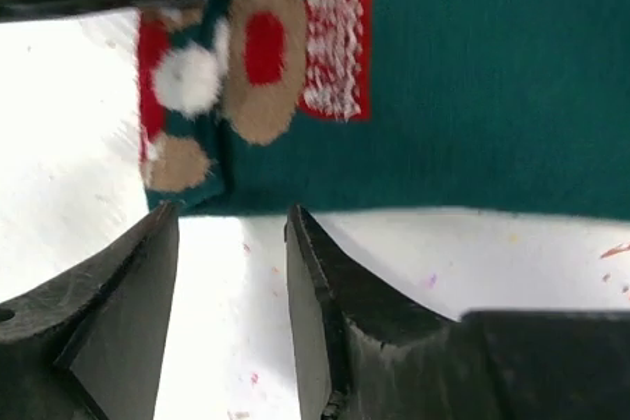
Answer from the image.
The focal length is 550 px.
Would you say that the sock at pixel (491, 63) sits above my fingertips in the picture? Yes.
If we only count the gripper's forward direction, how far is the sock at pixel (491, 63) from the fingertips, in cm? Estimated 3.6 cm.
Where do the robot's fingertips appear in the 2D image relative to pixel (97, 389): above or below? The robot's fingertips appear above pixel (97, 389) in the 2D image.
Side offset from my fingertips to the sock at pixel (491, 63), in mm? Around 72 mm right.
